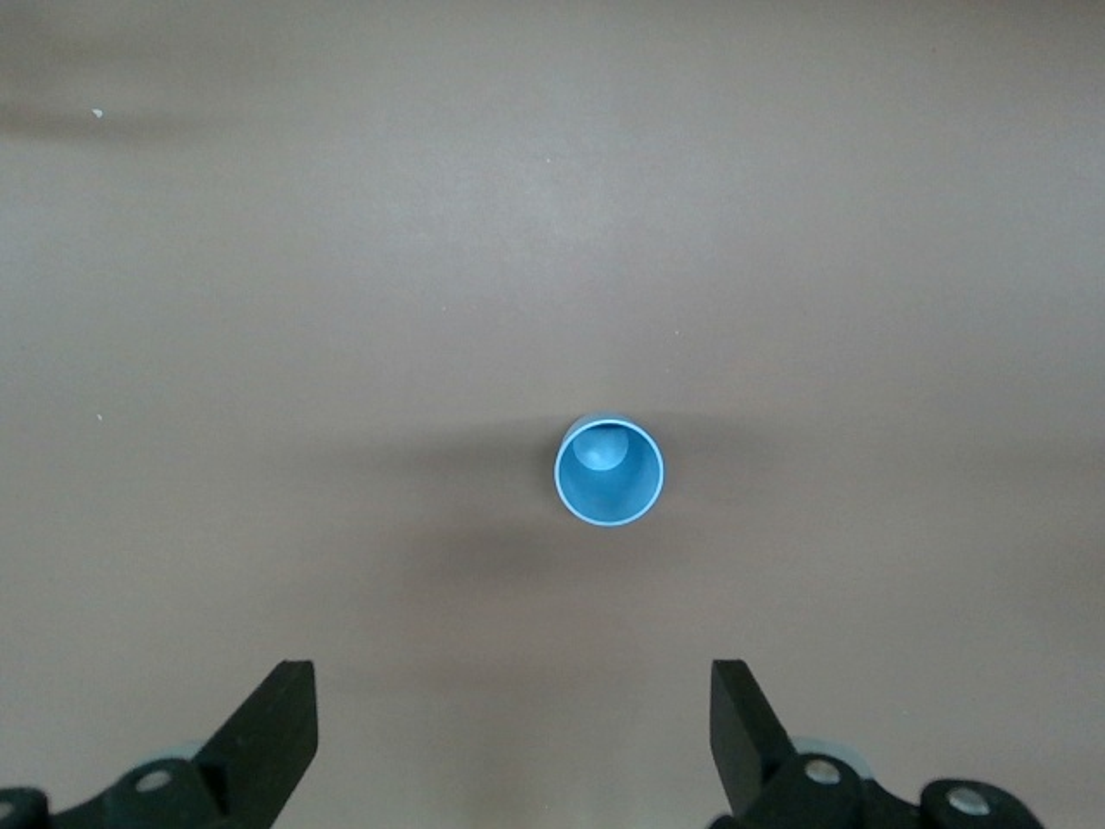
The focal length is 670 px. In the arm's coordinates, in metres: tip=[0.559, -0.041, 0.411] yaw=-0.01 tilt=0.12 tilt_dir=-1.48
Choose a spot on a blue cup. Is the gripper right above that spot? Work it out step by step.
Blue cup: pixel (608, 470)
Going straight down, the gripper lands at: (540, 396)
Error right in the picture ≈ 0.058 m
Error up in the picture ≈ -0.063 m
Picture right, in the arm's axes = (cos(yaw), sin(yaw)) = (cos(-0.01), sin(-0.01)) = (1.000, -0.010)
Picture up, in the arm's axes = (-sin(yaw), cos(yaw)) = (0.010, 1.000)
Move = error right * picture right + error up * picture up = 0.058 * (1.000, -0.010) + (-0.063) * (0.010, 1.000) = (0.057, -0.064) m
Goal = tip + move = (0.559, -0.041) + (0.057, -0.064) = (0.616, -0.105) m
Distance to move = sqrt(0.057^2 + (-0.064)^2) = 0.086 m
Lined up (within 0.02 m)? 0.086 >= 0.02, so no
